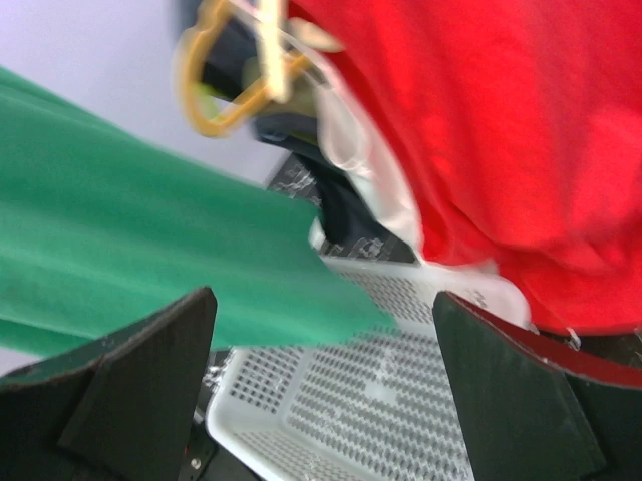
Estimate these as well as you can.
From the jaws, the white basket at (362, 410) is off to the right as seen in the photo.
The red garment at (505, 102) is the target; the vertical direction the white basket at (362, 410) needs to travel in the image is up.
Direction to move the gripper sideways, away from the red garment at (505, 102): left.
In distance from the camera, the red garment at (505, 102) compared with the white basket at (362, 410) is closer.
